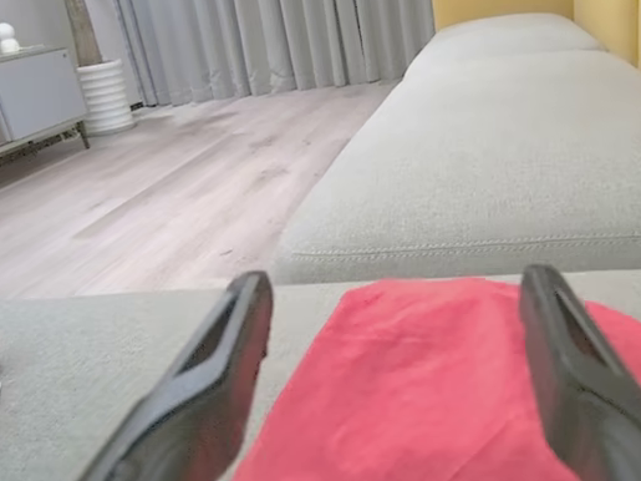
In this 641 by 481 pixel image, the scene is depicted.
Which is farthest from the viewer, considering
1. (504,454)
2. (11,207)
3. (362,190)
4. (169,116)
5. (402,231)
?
(169,116)

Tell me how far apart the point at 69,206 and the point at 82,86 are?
49.75 inches

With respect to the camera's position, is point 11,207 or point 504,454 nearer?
point 504,454

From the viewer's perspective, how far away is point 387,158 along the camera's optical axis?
785 mm

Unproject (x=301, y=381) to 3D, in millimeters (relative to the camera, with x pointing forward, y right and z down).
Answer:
(242, -7, 55)

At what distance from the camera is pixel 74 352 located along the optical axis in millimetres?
430

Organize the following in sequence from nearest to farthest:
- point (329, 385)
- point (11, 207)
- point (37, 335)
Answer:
point (329, 385) < point (37, 335) < point (11, 207)

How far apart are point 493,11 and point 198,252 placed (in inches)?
70.50

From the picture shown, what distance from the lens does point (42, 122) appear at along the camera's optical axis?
111.70 inches

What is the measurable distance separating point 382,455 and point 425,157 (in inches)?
22.89

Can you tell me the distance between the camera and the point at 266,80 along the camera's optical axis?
12.777ft

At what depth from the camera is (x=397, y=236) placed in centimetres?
61.5

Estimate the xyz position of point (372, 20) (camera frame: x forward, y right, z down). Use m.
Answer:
(3.595, 0.309, -1.288)

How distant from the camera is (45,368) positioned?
1.366ft

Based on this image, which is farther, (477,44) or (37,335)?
(477,44)

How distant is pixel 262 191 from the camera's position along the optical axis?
202.4 cm

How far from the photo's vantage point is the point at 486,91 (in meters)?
1.060

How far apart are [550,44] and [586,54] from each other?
0.895 feet

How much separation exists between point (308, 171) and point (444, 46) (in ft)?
2.009

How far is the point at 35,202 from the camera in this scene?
93.49 inches

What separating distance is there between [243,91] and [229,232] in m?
2.437

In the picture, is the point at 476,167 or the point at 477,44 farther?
the point at 477,44

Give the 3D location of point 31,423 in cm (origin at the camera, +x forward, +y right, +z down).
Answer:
(35.8, -15.9, 10.1)
